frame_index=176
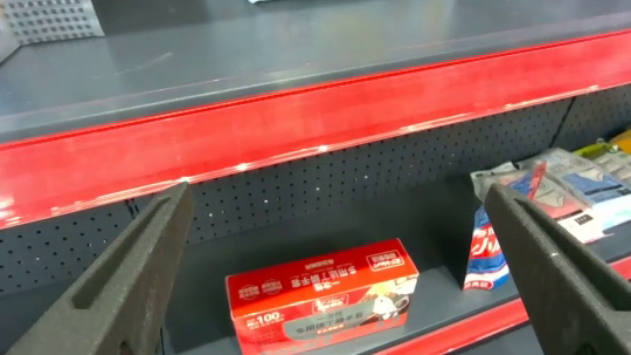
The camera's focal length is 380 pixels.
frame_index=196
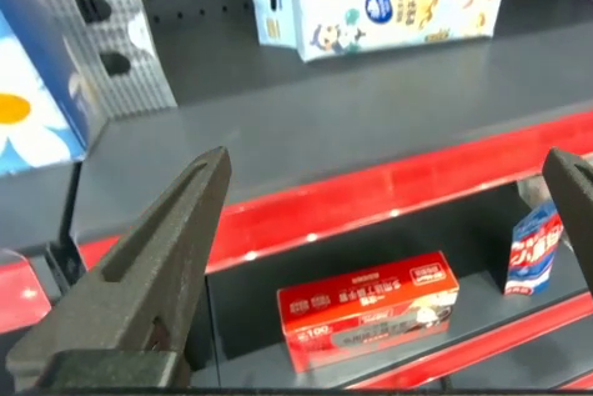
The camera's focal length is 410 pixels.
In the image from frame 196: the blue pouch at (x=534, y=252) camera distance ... 61.9 centimetres.
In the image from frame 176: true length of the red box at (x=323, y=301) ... 23.5 centimetres.
